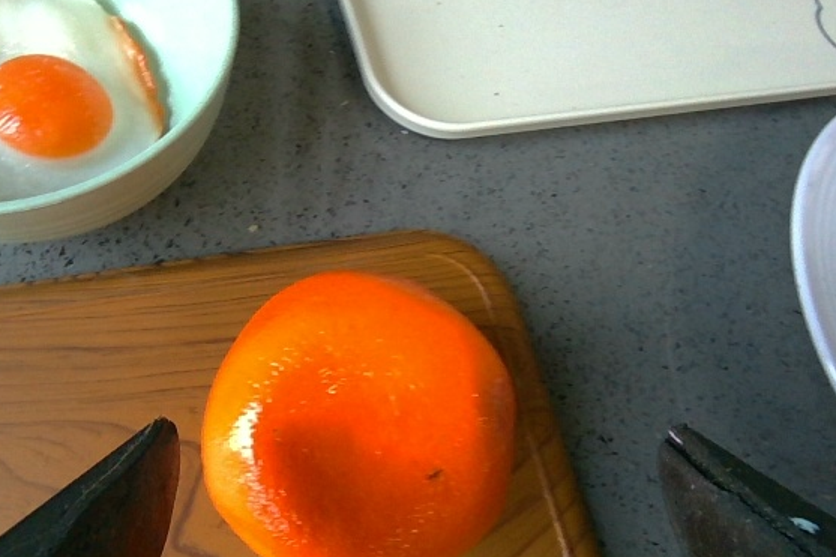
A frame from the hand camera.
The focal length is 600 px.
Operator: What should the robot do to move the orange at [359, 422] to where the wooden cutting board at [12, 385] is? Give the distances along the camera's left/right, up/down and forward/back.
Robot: 9.7 centimeters left, 0.2 centimeters up and 4.8 centimeters forward
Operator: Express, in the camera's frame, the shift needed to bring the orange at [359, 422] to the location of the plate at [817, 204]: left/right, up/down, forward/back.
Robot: 16.4 centimeters right, 6.1 centimeters up and 9.4 centimeters forward
